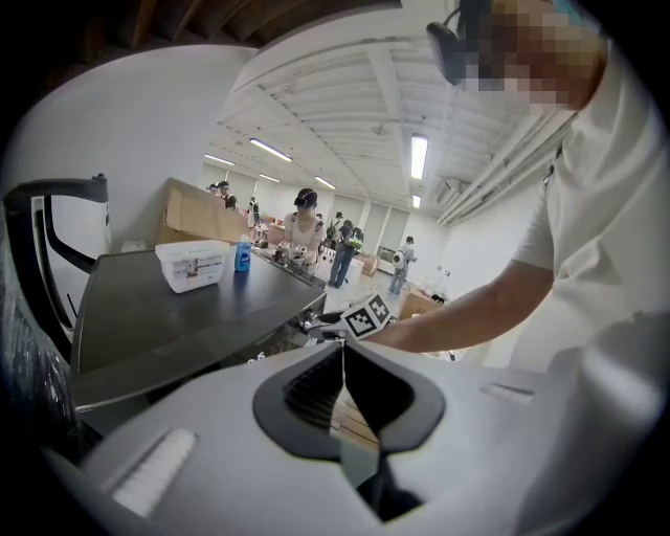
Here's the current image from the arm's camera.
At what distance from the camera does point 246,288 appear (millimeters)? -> Looks like 382 mm.
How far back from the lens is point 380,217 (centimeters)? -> Roughly 444 cm.
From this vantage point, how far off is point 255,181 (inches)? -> About 183 in from the camera.
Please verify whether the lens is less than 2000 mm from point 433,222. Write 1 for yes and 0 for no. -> 0
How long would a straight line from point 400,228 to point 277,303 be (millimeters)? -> About 4582 mm.
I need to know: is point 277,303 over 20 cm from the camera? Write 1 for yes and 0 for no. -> 1
